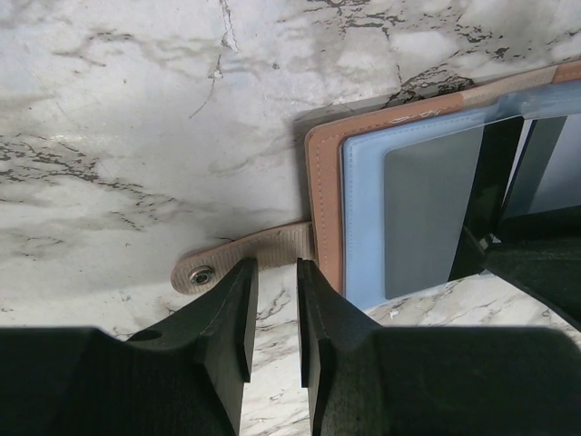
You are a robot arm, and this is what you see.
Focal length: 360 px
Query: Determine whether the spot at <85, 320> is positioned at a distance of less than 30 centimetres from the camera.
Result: yes
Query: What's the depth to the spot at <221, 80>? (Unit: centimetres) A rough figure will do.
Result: 10
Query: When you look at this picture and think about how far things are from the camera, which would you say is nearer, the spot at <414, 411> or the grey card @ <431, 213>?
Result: spot at <414, 411>
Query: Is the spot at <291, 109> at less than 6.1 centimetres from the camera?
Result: no
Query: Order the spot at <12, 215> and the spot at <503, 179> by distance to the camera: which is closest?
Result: spot at <12, 215>
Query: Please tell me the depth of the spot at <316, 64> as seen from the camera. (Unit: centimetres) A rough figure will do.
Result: 11
